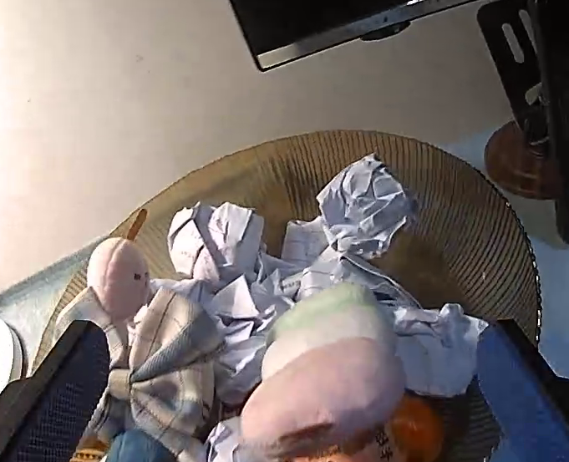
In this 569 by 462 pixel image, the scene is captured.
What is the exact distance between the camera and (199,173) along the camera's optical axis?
35.3 cm

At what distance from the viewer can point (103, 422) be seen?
0.693 feet

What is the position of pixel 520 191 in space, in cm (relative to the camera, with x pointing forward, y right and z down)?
(33.2, 16.5, -2.5)

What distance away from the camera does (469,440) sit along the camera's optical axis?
0.586 feet

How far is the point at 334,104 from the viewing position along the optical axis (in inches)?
14.06

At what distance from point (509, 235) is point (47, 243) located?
356 mm

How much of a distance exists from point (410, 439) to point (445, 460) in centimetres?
1.7

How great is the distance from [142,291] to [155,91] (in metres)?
0.16

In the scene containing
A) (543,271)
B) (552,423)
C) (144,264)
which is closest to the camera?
(552,423)

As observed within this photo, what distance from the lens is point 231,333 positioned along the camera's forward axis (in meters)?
0.25

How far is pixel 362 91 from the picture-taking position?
0.35 m

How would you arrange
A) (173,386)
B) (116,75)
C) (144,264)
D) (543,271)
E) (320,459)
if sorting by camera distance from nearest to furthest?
(320,459) → (173,386) → (144,264) → (543,271) → (116,75)

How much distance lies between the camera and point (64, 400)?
0.09 m

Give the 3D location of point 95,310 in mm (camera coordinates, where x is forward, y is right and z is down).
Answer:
(234, -90, 39)

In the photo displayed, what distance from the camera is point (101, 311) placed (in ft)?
0.77

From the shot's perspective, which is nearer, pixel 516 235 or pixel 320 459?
pixel 320 459

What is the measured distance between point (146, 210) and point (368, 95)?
0.17 meters

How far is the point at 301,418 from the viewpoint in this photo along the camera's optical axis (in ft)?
0.48

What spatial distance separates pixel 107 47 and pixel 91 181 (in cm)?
10.9

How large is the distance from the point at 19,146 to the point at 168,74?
0.423 ft

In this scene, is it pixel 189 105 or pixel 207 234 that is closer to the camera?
pixel 207 234

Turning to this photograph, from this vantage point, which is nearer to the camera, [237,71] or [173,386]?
[173,386]

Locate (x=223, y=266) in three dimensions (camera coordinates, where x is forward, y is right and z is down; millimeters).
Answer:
(300, -36, 21)
